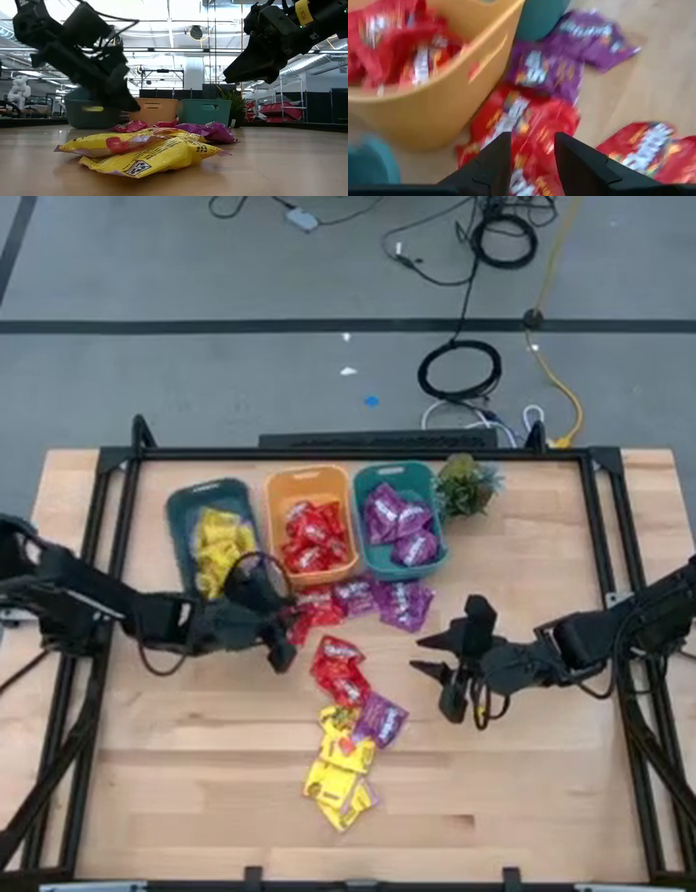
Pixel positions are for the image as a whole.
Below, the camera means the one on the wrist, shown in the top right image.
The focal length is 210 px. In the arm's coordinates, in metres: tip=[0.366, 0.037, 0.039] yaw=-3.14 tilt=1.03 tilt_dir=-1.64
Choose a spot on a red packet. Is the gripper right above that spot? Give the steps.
Red packet: at (525, 127)
Where the gripper would land: (524, 165)
Offset right in the picture ≈ 0.002 m
Offset up in the picture ≈ 0.031 m
Picture right, in the arm's axes = (cos(yaw), sin(yaw)) = (cos(-3.14), sin(-3.14)) = (-1.000, -0.002)
Picture up, in the arm's axes = (-sin(yaw), cos(yaw)) = (0.002, -1.000)
Move = offset right × picture right + offset up × picture up = 0.002 × (-1.000, -0.002) + 0.031 × (0.002, -1.000) = (-0.002, -0.031) m
Target = tip + move = (0.366, 0.037) + (-0.002, -0.031) = (0.364, 0.006) m
Length of the move = √((-0.002)² + (-0.031)²) = 0.031 m
Lined up (within 0.02 m)? 0.031 ≥ 0.02, so no
